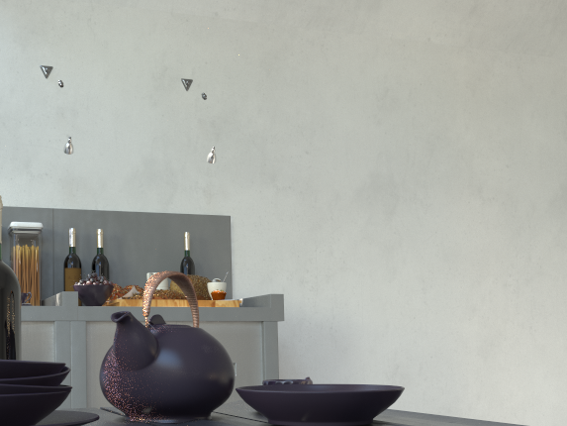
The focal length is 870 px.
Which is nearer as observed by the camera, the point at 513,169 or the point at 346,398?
the point at 346,398

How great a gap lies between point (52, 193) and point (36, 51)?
594mm

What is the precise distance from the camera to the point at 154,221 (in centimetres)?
364

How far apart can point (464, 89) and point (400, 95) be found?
364 mm

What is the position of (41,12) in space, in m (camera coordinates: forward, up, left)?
(3.60, 0.83, 1.00)

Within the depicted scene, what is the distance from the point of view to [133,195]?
3.63 metres

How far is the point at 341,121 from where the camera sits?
13.4 ft

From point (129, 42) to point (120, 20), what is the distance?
0.32 feet

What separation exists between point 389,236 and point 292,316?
63cm

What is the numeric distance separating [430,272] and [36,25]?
208 cm

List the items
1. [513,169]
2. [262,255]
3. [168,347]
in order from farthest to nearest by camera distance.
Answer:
[513,169] > [262,255] > [168,347]

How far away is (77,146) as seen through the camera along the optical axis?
11.7 feet

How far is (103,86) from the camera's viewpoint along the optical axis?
3.65 meters

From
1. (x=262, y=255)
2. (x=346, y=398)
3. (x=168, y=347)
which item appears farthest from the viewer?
(x=262, y=255)

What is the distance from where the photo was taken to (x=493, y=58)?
14.7 ft

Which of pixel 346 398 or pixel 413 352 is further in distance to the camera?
pixel 413 352

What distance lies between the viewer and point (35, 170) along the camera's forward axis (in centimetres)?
348

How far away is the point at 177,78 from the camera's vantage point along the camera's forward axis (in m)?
3.79

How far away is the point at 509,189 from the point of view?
4393 millimetres

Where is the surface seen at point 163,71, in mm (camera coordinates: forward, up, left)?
(3769, 606, 514)

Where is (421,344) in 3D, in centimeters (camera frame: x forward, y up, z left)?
(407, -61, -63)

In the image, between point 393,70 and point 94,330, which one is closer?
point 94,330

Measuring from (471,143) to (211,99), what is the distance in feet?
4.39
